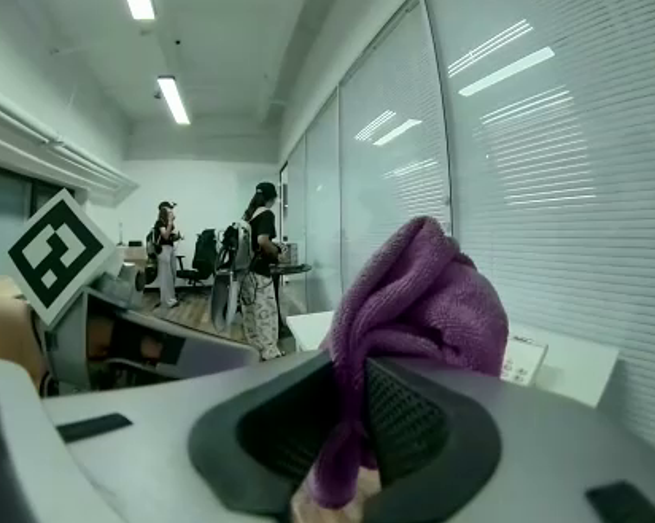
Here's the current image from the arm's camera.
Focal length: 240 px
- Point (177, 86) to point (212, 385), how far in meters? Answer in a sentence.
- As the crow flies, point (177, 86) to point (212, 385) is 3.53m.
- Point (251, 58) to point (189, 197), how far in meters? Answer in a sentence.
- As the crow flies, point (251, 58) to point (189, 197) is 2.67m.
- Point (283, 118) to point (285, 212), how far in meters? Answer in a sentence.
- As the crow flies, point (283, 118) to point (285, 212) is 1.80m.
